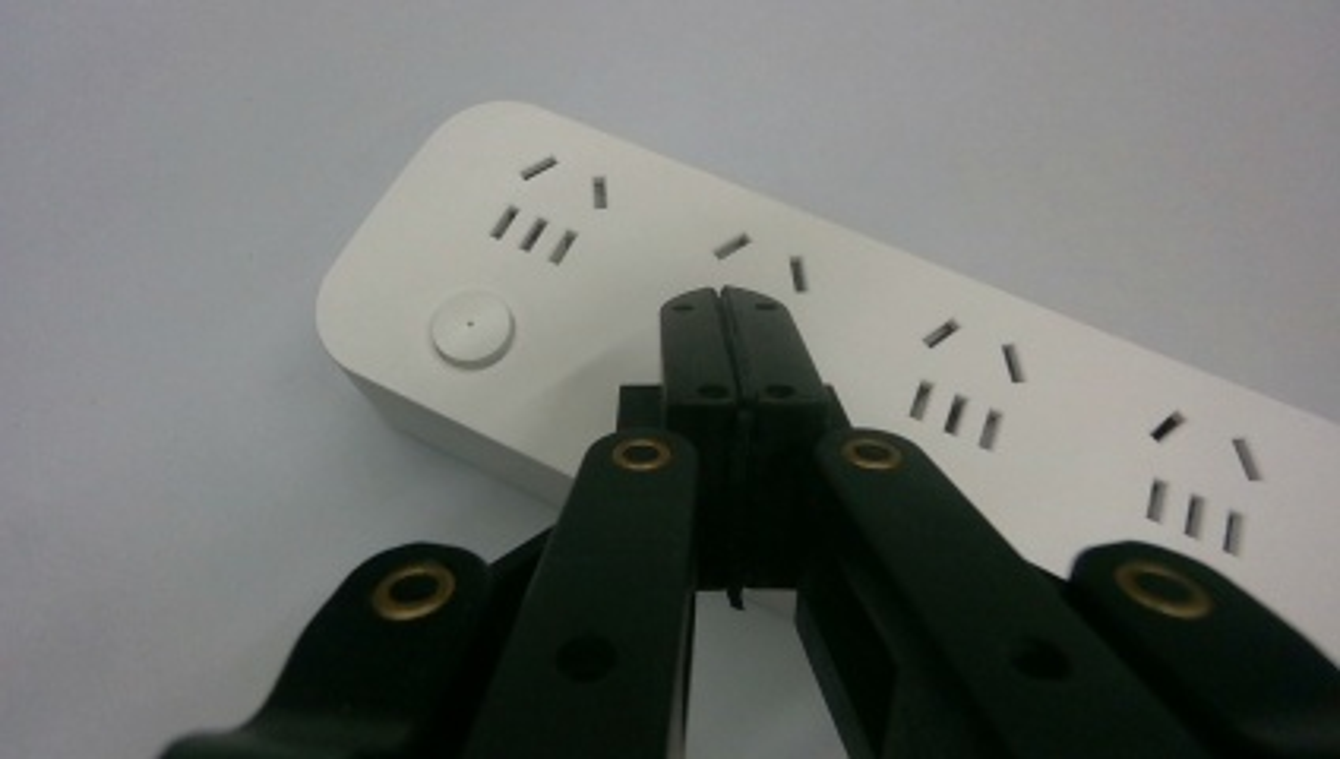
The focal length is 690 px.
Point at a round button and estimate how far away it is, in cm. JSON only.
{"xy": [472, 330], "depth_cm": 12.3}
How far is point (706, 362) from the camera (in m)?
0.090
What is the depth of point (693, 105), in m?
0.187
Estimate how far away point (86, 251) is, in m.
0.166
